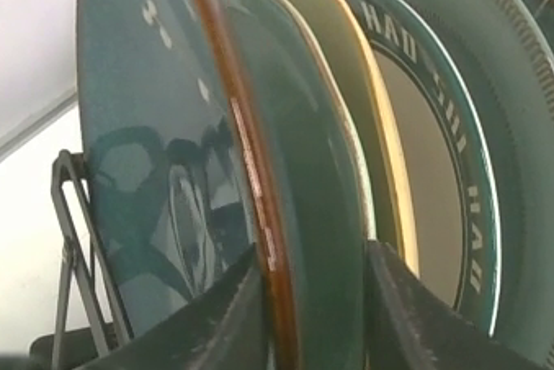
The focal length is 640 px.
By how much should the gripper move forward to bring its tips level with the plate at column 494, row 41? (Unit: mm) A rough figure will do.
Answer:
86mm
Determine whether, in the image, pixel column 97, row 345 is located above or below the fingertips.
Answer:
Below
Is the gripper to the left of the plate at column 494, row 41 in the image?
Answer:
Yes
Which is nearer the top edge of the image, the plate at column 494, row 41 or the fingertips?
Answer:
The plate at column 494, row 41
